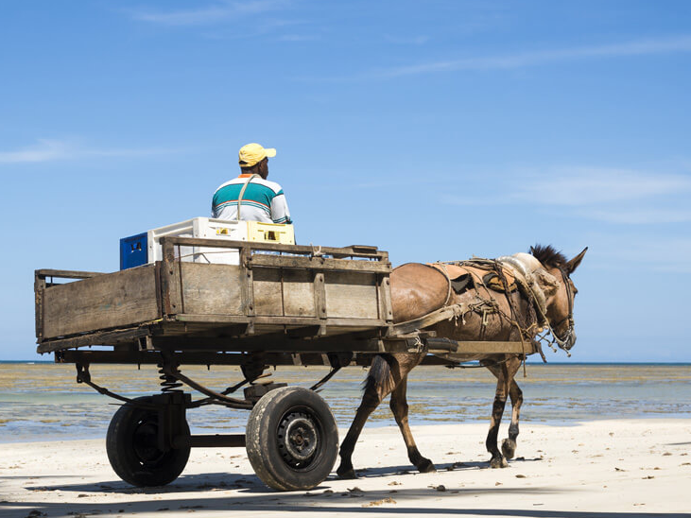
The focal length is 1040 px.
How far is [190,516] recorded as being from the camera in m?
8.03

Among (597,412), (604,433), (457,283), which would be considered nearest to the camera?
(457,283)

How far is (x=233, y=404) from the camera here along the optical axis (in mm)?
10348

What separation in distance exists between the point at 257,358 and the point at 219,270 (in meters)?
2.00

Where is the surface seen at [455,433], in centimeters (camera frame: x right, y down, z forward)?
(209, 334, 2026)

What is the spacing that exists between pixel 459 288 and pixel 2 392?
35.6 m

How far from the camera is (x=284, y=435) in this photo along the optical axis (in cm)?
981

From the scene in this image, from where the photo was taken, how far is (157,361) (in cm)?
1061

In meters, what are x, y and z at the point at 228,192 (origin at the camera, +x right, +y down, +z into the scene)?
(-1.17, -0.66, 10.30)

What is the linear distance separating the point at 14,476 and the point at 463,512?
6907mm

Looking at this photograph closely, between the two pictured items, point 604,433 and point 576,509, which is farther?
point 604,433

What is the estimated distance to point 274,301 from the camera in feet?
31.1

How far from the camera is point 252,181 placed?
10243 millimetres

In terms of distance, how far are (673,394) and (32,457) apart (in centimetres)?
3196

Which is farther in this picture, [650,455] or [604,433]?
[604,433]

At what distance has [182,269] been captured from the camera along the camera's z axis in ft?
28.8

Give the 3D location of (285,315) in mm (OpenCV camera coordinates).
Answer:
(-558, 518, 9547)

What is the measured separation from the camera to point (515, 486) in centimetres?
1023

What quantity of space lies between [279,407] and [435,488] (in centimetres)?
172

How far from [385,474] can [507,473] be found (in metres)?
1.36

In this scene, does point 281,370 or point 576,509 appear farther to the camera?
point 281,370

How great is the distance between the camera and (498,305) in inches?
507

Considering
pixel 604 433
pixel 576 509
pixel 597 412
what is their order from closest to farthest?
pixel 576 509, pixel 604 433, pixel 597 412
